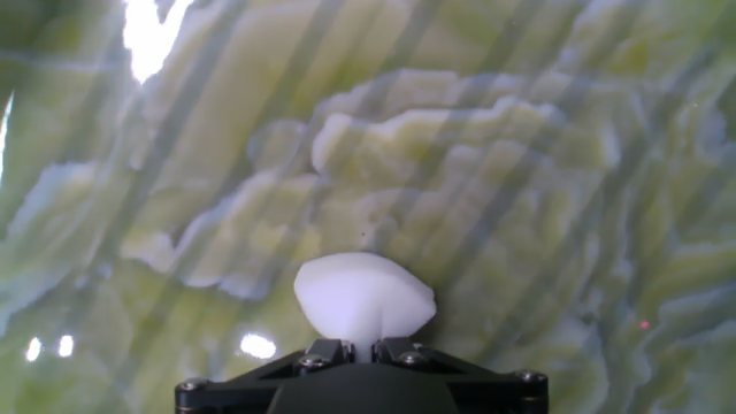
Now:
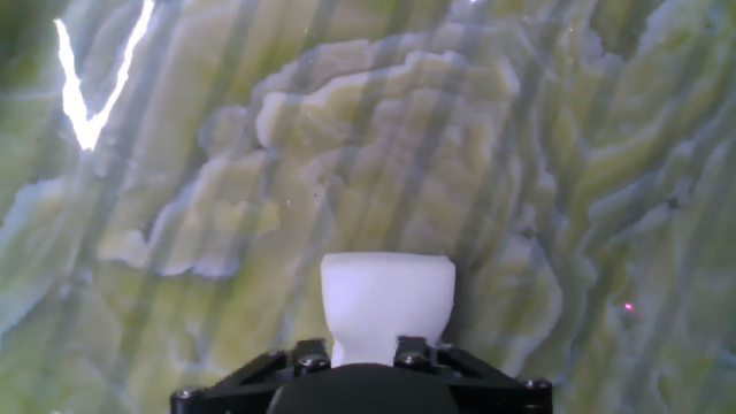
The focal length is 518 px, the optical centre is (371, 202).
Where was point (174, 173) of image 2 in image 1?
[214, 180]
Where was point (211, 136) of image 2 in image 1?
[261, 148]
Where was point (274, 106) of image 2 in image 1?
[336, 129]
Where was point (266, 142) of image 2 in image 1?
[320, 166]
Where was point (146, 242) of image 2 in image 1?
[174, 247]
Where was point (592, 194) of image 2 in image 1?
[669, 293]
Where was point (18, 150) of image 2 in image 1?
[49, 123]
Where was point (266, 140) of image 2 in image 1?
[320, 165]
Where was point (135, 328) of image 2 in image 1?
[149, 333]
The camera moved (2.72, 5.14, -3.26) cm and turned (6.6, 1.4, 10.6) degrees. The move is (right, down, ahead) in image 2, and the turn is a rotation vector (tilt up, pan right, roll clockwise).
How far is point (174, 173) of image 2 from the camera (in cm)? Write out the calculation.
In image 1: (214, 180)
Lens distortion: small
Corrected for the turn = (214, 180) rotated by (-6.6, -1.4, -10.6) degrees = (203, 270)
Parallax in y = 270 - 173 = 97 px
Pixels from centre = 270 - 202 = 68 px
Depth = (focal length * move down - pixels from centre * move ahead) / parallax = (518 * 5.14 - 68 * (-3.26)) / 97 = (2662.52 - (-221.68)) / 97 = 2884.2 / 97 = 29.7 cm
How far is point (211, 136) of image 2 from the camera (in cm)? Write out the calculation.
In image 1: (261, 148)
Lens distortion: small
Corrected for the turn = (261, 148) rotated by (-6.6, -1.4, -10.6) degrees = (246, 230)
Parallax in y = 230 - 136 = 94 px
Pixels from centre = 230 - 202 = 28 px
Depth = (focal length * move down - pixels from centre * move ahead) / parallax = (518 * 5.14 - 28 * (-3.26)) / 94 = (2662.52 - (-91.28)) / 94 = 2753.8 / 94 = 29.3 cm
